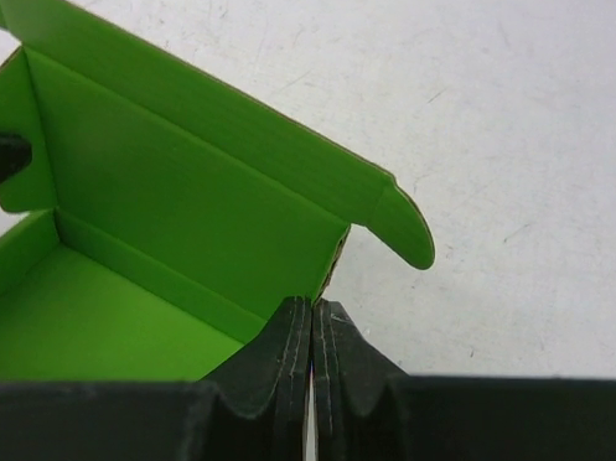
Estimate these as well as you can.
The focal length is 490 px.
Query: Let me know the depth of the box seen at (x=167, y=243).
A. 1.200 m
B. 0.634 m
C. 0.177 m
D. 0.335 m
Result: C. 0.177 m
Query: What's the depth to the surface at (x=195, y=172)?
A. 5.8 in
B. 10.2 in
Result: A. 5.8 in
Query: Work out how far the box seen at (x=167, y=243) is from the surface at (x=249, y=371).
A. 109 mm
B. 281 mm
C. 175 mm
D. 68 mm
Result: A. 109 mm
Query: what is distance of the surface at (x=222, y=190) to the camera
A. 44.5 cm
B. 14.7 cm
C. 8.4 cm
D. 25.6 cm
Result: B. 14.7 cm
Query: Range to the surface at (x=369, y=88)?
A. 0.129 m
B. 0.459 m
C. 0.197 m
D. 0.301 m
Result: D. 0.301 m
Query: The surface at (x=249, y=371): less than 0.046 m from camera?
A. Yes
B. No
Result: B. No
